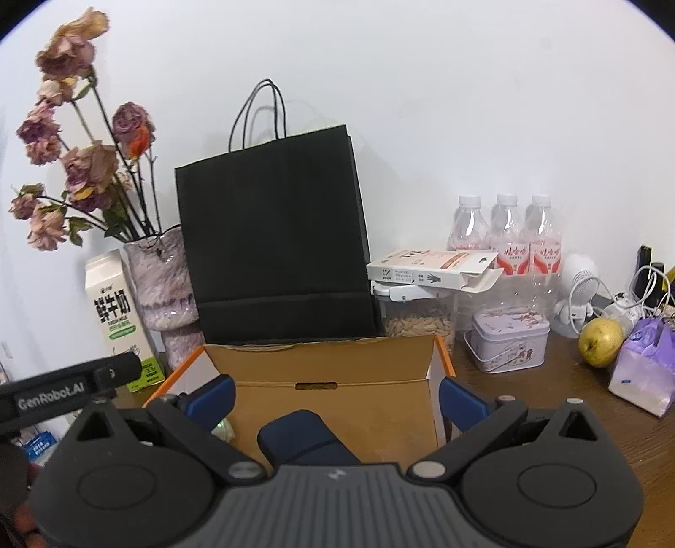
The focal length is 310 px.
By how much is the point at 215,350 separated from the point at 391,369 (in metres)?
0.24

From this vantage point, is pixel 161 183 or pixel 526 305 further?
pixel 161 183

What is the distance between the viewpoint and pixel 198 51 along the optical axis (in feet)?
1.22

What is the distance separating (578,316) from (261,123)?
0.60 metres

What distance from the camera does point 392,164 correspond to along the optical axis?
16.86 inches

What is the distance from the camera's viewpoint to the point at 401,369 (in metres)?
0.39

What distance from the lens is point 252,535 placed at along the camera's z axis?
37 millimetres

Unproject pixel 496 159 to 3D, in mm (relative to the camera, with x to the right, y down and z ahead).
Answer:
(240, -220, 400)

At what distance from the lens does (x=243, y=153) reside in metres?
0.35

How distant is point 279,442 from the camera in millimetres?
287

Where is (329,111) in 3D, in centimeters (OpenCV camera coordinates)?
(-1.4, -28.7, 40.7)

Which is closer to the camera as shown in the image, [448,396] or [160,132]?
[448,396]

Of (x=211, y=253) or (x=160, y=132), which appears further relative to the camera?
(x=160, y=132)

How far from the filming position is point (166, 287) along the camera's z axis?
0.41 m

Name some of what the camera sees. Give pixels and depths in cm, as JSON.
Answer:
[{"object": "navy case", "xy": [304, 439], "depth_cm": 28.9}]

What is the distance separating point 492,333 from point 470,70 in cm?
39.4

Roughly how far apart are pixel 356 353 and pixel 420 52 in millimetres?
455

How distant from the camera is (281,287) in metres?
0.40
